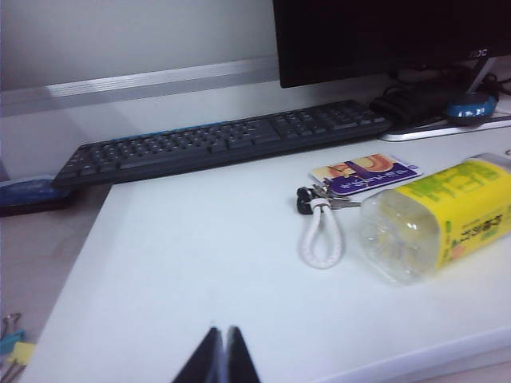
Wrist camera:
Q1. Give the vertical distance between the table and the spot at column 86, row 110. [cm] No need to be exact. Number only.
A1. 6

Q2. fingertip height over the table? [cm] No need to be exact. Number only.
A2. 11

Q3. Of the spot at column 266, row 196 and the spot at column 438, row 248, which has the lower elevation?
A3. spot at column 266, row 196

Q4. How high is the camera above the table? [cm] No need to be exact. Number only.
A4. 19

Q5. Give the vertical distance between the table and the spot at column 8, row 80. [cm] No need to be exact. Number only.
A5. 11

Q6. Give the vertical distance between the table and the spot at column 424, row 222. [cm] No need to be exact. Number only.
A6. 5

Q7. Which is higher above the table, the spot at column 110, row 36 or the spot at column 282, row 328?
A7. spot at column 110, row 36

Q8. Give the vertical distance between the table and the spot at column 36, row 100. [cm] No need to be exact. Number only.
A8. 8

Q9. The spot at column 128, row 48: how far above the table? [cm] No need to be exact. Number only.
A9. 14

